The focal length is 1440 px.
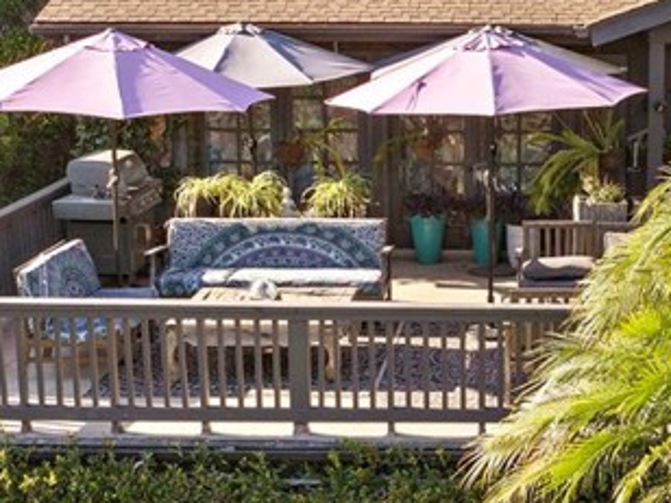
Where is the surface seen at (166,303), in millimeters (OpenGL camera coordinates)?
(-981, -312, -8851)

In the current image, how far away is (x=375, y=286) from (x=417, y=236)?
2688 mm

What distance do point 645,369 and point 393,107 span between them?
11.8 feet

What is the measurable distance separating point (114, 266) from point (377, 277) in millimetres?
3444

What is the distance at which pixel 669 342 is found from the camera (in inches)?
265

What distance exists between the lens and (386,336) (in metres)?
8.88

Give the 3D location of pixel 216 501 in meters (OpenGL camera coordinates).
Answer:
(-0.70, -1.52, -8.95)

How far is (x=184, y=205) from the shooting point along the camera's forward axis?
12334mm

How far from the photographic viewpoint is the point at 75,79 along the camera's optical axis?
1033 centimetres

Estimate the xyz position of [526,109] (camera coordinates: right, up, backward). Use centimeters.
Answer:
(129, 96, -968)

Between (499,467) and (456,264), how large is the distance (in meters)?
4.32

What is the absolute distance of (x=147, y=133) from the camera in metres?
13.8

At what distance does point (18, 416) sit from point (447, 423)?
262 centimetres

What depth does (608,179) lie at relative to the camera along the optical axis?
41.5 feet

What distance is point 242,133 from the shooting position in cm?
1367

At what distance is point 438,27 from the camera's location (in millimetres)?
12615

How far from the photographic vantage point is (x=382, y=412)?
8.81 m
